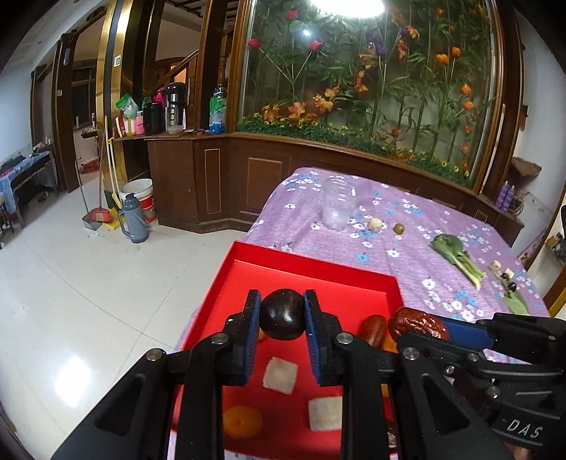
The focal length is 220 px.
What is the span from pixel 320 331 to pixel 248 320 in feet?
0.104

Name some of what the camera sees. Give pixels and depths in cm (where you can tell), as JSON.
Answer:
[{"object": "small green fruit", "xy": [399, 229], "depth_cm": 44.1}, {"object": "red tray", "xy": [312, 264], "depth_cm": 28.3}, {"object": "dark round plum", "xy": [282, 315], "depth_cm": 10.1}, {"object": "clear plastic cup", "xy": [337, 209]}]

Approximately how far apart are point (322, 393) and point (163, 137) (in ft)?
4.996

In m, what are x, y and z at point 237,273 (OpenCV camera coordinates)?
(-0.059, 0.056, 0.277)

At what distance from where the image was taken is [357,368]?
0.059m

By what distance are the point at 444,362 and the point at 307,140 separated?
133.8 cm

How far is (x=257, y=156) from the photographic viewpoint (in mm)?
1350

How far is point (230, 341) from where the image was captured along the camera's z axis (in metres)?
0.076

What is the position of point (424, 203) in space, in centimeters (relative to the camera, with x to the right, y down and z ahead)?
(47.9, -9.5, 62.4)

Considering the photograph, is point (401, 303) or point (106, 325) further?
point (106, 325)

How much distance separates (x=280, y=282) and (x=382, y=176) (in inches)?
48.42

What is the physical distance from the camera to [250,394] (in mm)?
155

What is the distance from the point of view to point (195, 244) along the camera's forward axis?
148.6 cm

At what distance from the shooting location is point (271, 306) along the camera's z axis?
0.105m

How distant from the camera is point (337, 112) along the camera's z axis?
1182 mm

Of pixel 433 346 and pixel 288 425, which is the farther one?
pixel 288 425

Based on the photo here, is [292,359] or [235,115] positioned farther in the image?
[235,115]

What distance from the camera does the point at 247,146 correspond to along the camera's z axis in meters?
1.325
